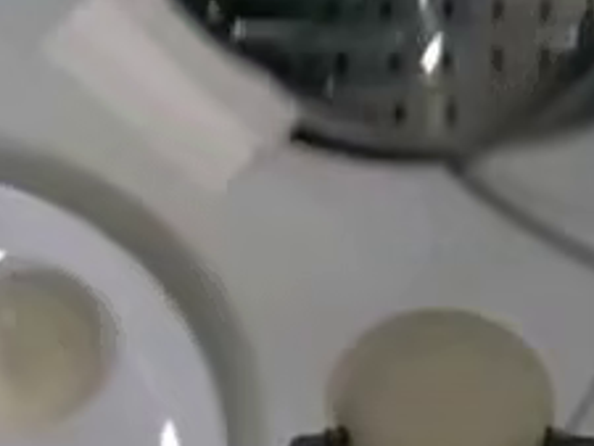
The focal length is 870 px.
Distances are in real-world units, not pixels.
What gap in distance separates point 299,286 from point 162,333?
0.086 metres

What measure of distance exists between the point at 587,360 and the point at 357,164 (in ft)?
0.698

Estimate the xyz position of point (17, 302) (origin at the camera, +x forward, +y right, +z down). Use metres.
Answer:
(0.485, -0.148, 0.043)

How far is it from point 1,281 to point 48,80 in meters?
0.112

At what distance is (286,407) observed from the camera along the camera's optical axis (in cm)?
53.0

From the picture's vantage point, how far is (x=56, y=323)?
1.609ft

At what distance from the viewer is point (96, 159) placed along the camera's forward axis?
50.3 cm

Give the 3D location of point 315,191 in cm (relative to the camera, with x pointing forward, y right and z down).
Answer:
(53.3, 1.3, -1.9)

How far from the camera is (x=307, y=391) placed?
1.749 feet

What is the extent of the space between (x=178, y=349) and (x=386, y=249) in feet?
0.463

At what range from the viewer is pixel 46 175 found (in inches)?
19.59

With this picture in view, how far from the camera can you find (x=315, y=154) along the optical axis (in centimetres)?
53.3

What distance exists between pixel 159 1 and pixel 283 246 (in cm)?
19.9

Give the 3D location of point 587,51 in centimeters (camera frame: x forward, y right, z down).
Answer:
(38.9, 13.5, -8.0)

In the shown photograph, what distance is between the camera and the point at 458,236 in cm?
55.4

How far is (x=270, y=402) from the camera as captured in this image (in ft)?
1.731

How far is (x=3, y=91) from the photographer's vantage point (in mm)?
493
